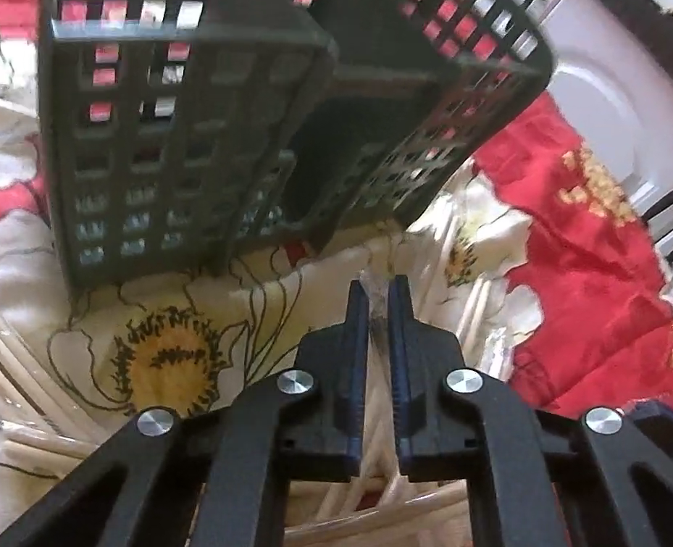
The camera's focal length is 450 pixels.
Work out how much farther the spot at (600, 3) lies from the camera than the dark green basket at (198, 122) does. No need to be exact. Tell me briefly. About 0.38m.
Is the spot at (6, 275) less than 0.07m from the camera? True or false? false
Compare the depth of the spot at (346, 256) and the spot at (342, 185). Which is farther? Answer in a sentence. The spot at (346, 256) is further away.
depth of the spot at (353, 366)
No need to be exact. Tell me briefly. Depth: 0.09m.
